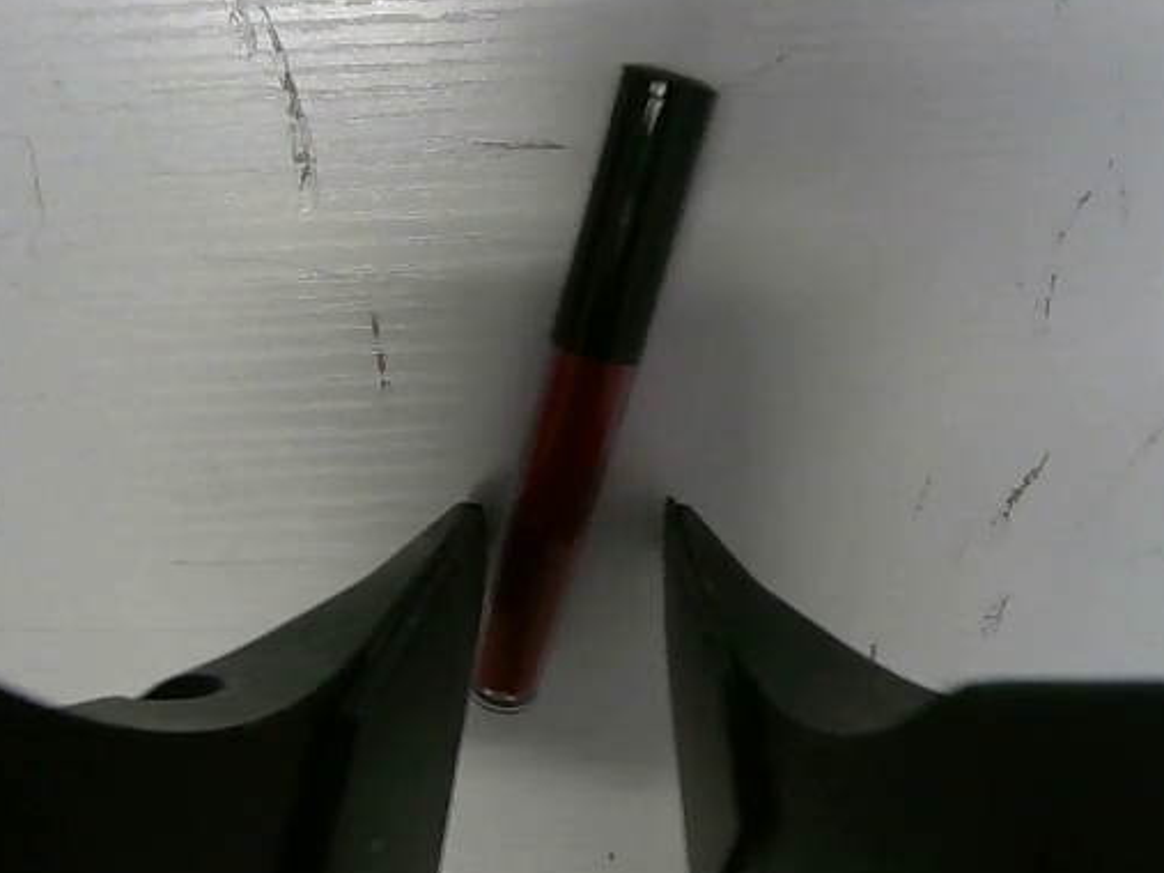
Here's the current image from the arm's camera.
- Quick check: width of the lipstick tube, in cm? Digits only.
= 1.2
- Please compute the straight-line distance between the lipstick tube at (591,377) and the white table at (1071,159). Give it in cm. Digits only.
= 7.6
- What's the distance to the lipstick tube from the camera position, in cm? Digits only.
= 13.2
